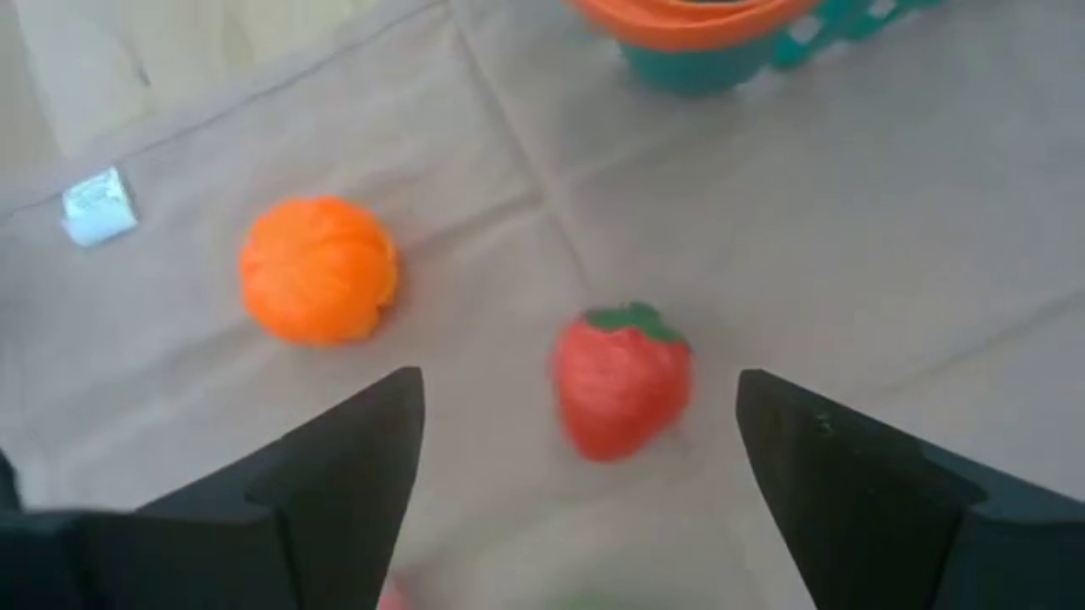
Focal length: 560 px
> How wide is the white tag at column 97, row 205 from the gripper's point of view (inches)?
Looks like 1.2 in.
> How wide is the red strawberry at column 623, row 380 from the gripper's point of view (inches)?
Looks like 1.6 in.
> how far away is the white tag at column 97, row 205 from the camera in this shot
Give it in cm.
Close to 22.9 cm.
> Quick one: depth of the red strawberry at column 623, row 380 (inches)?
I'd estimate 6.1 in.
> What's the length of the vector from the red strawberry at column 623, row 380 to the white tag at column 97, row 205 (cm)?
The distance is about 23.0 cm.
